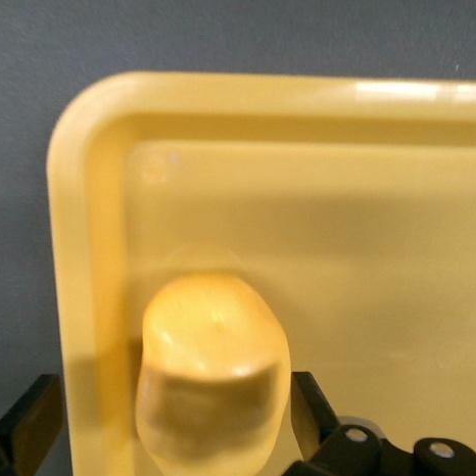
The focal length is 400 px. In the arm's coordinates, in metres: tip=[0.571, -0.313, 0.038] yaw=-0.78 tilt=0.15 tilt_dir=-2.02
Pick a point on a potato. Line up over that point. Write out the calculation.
Potato: at (212, 388)
Spot straight below the gripper: (177, 399)
Gap right in the image ≈ 0.015 m
Gap up in the image ≈ 0.005 m
Image right, in the arm's axes = (cos(yaw), sin(yaw)) = (cos(-0.78), sin(-0.78)) = (0.711, -0.703)
Image up, in the arm's axes = (-sin(yaw), cos(yaw)) = (0.703, 0.711)
Move = gap right × image right + gap up × image up = 0.015 × (0.711, -0.703) + 0.005 × (0.703, 0.711) = (0.014, -0.007) m
Target = tip + move = (0.571, -0.313) + (0.014, -0.007) = (0.585, -0.320) m
Distance to move = √(0.014² + (-0.007)²) = 0.016 m
Lined up already (within 0.02 m)? 0.016 < 0.02, so yes
